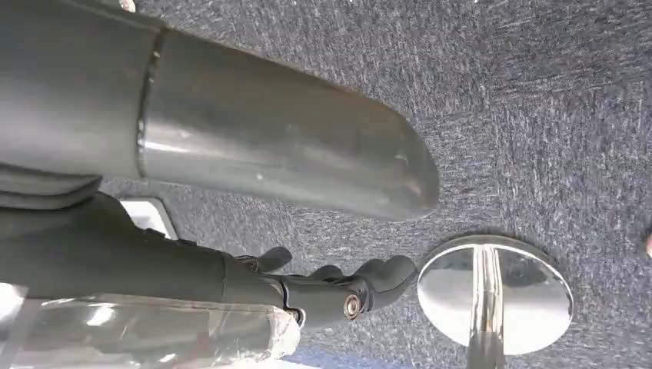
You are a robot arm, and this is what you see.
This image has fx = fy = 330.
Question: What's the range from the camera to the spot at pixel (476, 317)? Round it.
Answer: Around 26 in.

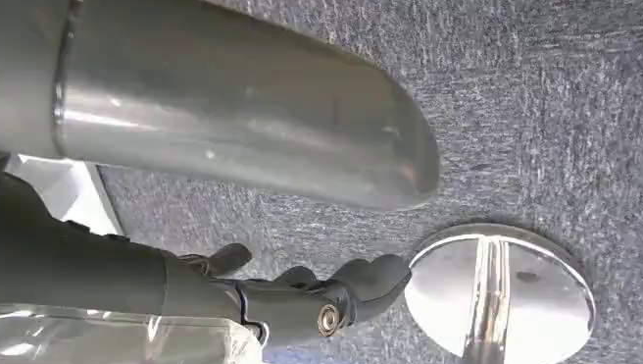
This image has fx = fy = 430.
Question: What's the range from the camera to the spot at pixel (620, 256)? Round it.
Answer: Around 26 in.

